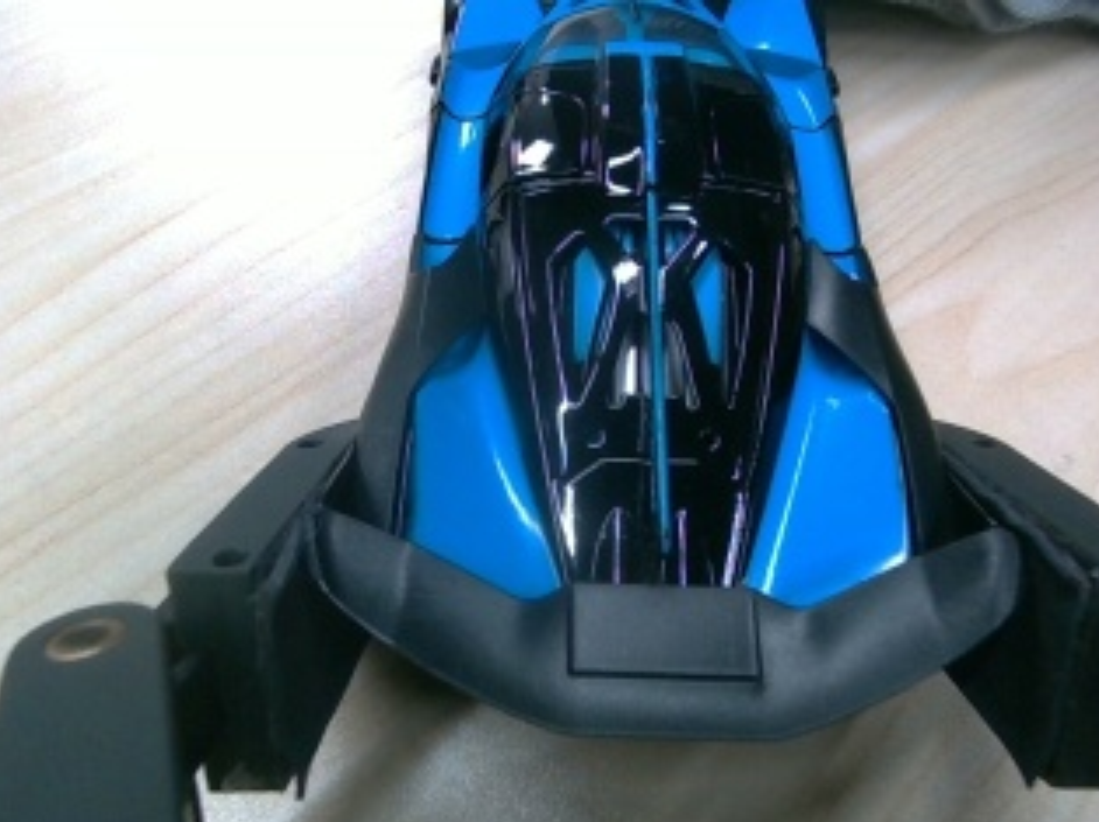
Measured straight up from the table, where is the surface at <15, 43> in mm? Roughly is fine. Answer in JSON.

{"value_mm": 0}

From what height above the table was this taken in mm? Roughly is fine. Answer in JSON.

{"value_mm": 102}

